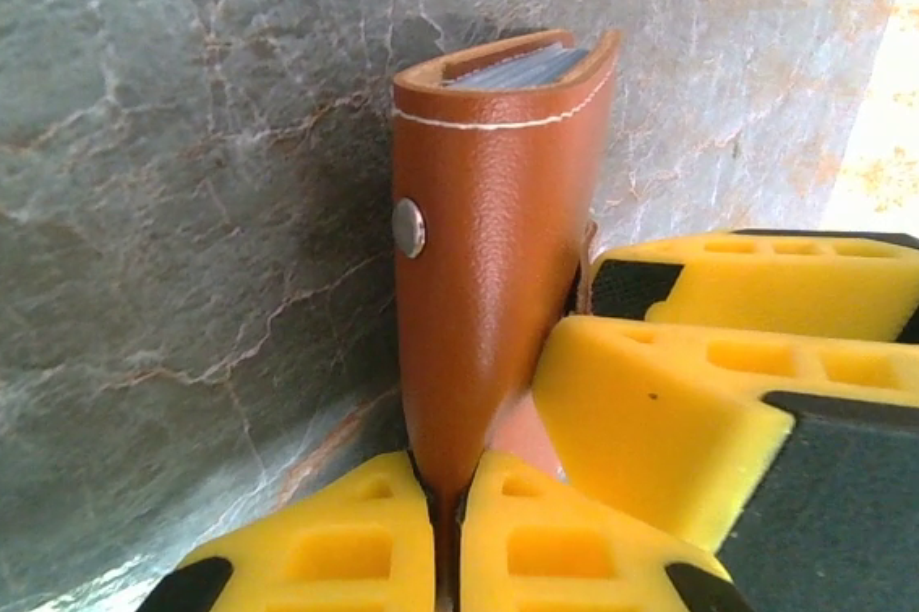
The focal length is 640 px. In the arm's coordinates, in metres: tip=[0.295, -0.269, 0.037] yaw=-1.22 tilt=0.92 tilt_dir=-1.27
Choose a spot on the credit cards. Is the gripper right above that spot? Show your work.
Credit cards: pixel (519, 67)
Spot straight below the gripper: (326, 418)
Gap right in the picture ≈ 0.031 m
Gap up in the picture ≈ 0.055 m
Picture right, in the arm's axes = (cos(yaw), sin(yaw)) = (cos(-1.22), sin(-1.22)) = (0.344, -0.939)
Picture up, in the arm's axes = (-sin(yaw), cos(yaw)) = (0.939, 0.344)
Move = gap right * picture right + gap up * picture up = 0.031 * (0.344, -0.939) + 0.055 * (0.939, 0.344) = (0.062, -0.010) m
New position = tip + move = (0.295, -0.269) + (0.062, -0.010) = (0.357, -0.279) m
Distance to move = sqrt(0.062^2 + (-0.010)^2) = 0.063 m
Lined up (within 0.02 m)? 0.063 >= 0.02, so no
